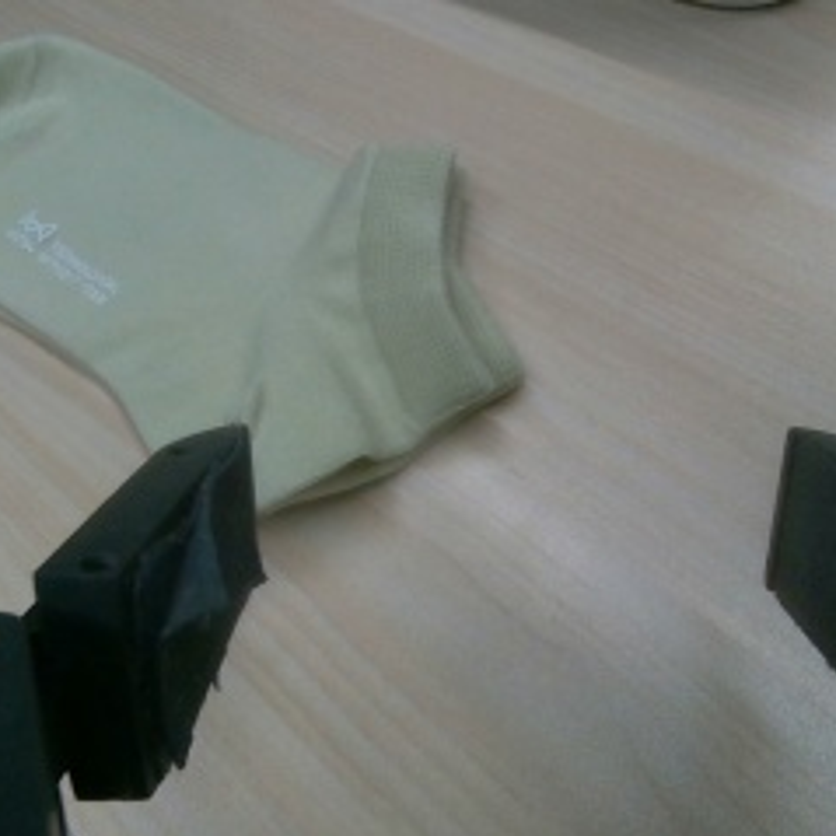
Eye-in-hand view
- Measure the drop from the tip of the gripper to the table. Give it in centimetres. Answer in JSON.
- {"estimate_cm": 3.0}
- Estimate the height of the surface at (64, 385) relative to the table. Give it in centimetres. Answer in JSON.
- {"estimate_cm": 0.0}
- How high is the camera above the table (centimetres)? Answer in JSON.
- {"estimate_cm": 13.1}
